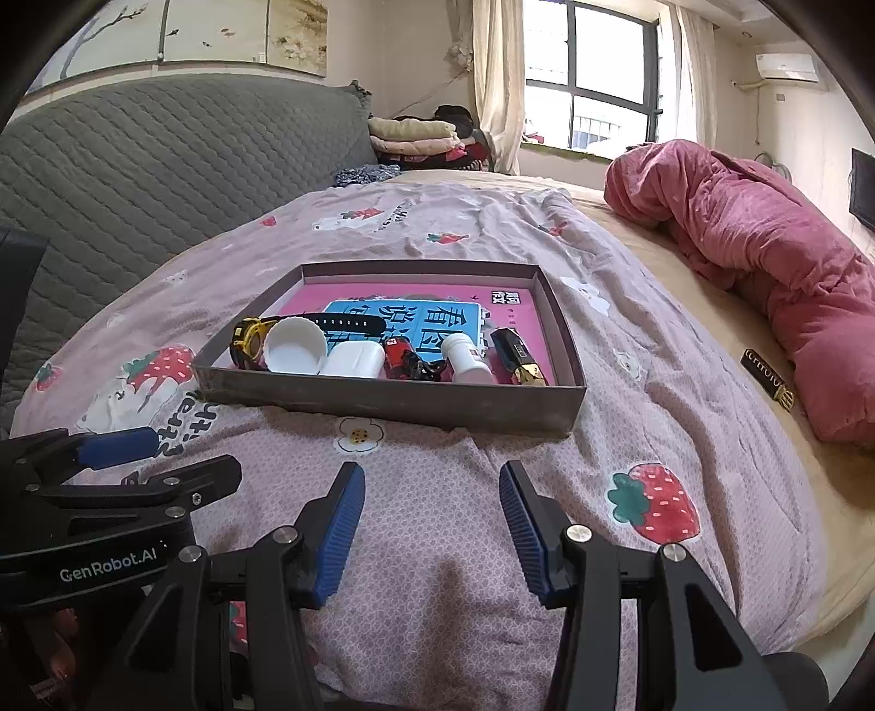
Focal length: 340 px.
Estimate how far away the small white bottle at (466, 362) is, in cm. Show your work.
Actual size ≈ 2.5 cm
Opposite edges: (448, 374), (479, 355)
Size in pixels = √((479 − 448)² + (374 − 355)²) = 36 px
Depth = focal length × actual size ÷ size in pixels = 340 × 2.5 ÷ 36 = 23.6 cm
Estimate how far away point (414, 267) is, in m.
0.386
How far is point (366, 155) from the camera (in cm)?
151.4
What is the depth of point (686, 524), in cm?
14.7
